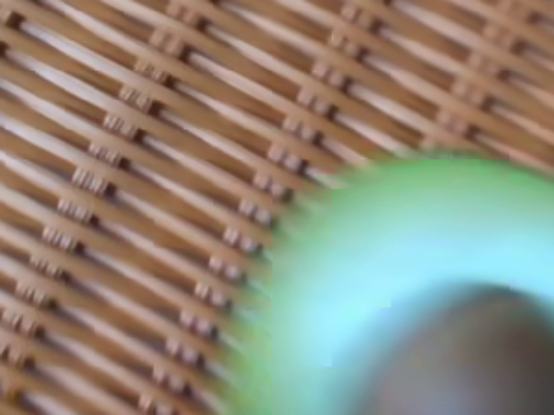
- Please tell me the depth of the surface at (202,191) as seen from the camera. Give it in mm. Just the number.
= 207
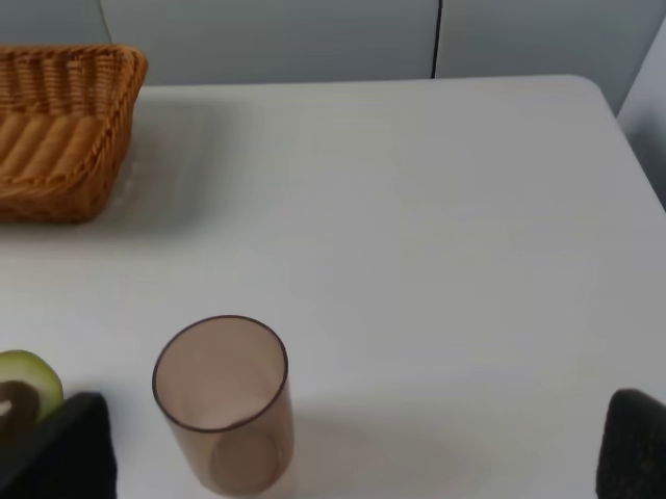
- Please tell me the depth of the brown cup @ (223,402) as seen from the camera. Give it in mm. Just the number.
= 405
